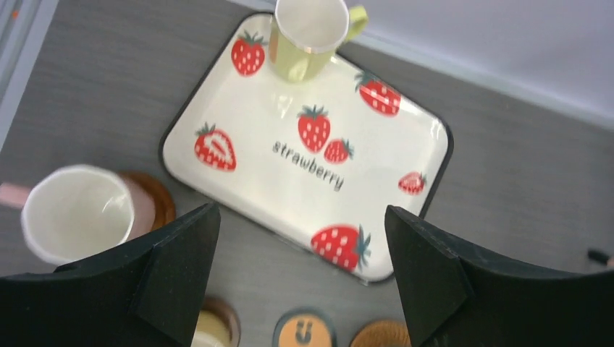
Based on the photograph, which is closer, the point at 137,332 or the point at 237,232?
the point at 137,332

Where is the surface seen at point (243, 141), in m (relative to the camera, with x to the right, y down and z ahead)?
(-0.084, -0.043, 0.412)

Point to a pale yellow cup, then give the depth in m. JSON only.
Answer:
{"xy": [308, 36], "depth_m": 0.344}

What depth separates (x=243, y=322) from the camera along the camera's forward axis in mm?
387

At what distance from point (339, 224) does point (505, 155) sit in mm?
308

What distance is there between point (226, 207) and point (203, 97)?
145 mm

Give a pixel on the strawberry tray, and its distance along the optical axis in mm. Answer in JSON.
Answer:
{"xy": [318, 181], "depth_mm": 429}

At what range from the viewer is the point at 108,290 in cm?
6.7

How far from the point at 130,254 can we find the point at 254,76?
0.38m

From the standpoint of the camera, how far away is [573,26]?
397 millimetres

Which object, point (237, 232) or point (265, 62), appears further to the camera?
point (265, 62)

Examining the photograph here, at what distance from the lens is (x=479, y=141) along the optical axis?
1.639 feet

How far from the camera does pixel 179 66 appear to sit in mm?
411

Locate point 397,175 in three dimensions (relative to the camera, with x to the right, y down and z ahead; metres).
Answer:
(0.132, 0.002, 0.455)

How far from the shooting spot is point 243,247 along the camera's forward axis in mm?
398

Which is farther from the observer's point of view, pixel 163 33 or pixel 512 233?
pixel 512 233

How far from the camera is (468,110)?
0.50m

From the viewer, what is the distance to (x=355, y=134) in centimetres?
44.9

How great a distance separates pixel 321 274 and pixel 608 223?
520 millimetres
